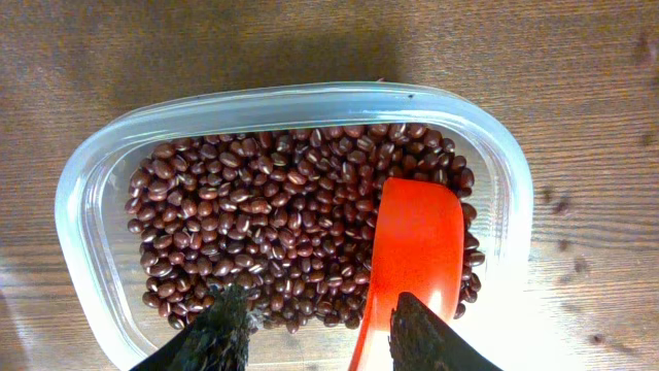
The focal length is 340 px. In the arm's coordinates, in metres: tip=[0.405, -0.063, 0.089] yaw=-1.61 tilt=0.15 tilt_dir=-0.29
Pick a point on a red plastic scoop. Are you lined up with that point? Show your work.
Red plastic scoop: at (419, 228)
Going straight down, the gripper lands at: (322, 235)
Error right in the image ≈ 0.032 m
Error up in the image ≈ 0.014 m
Image right, in the arm's axes = (cos(yaw), sin(yaw)) = (cos(-1.61), sin(-1.61)) = (-0.039, -0.999)
Image up, in the arm's axes = (-sin(yaw), cos(yaw)) = (0.999, -0.039)
Move = error right × image right + error up × image up = 0.032 × (-0.039, -0.999) + 0.014 × (0.999, -0.039) = (0.013, -0.033) m
Target = tip + move = (0.405, -0.063) + (0.013, -0.033) = (0.418, -0.096) m
Length of the move = √(0.013² + (-0.033)²) = 0.035 m
Lined up (within 0.02 m)? 0.035 ≥ 0.02, so no
